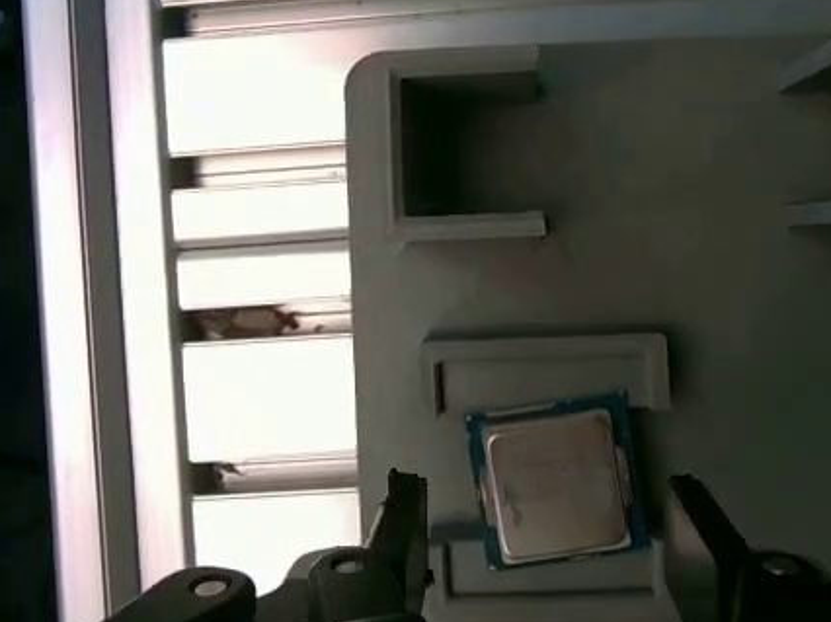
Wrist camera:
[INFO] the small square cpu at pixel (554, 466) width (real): 4 centimetres.
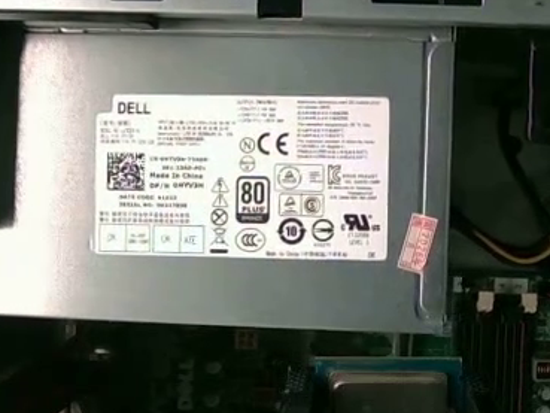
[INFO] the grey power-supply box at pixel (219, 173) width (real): 8 centimetres.
